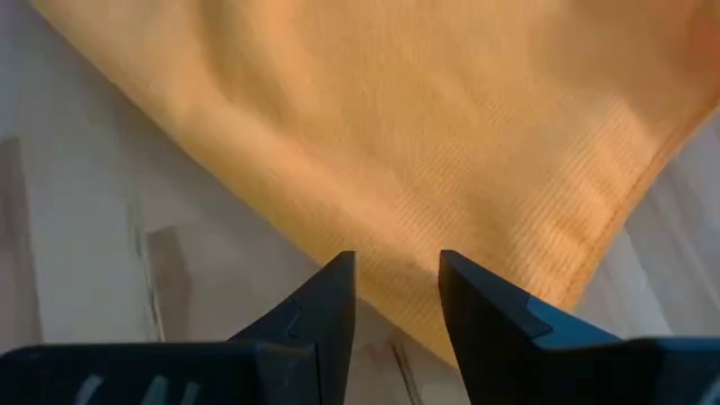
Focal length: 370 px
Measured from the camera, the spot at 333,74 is 14.5 centimeters away.
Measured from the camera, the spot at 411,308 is 12.2 centimeters away.
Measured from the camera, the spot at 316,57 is 14.6 centimeters away.
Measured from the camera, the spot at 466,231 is 12.9 centimeters away.
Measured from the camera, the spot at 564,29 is 15.2 centimeters away.
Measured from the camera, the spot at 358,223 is 12.7 centimeters away.
